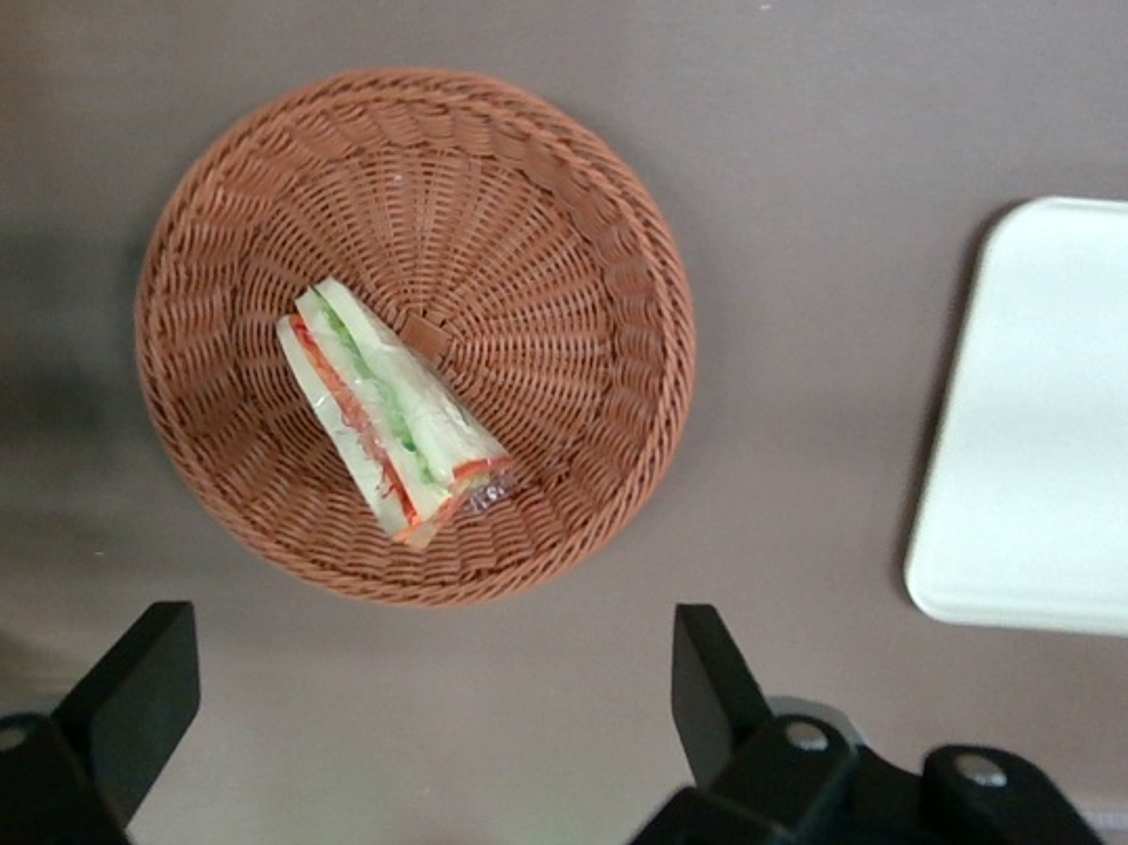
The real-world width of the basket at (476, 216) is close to 29.1 cm.
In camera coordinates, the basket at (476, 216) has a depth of 44.4 cm.
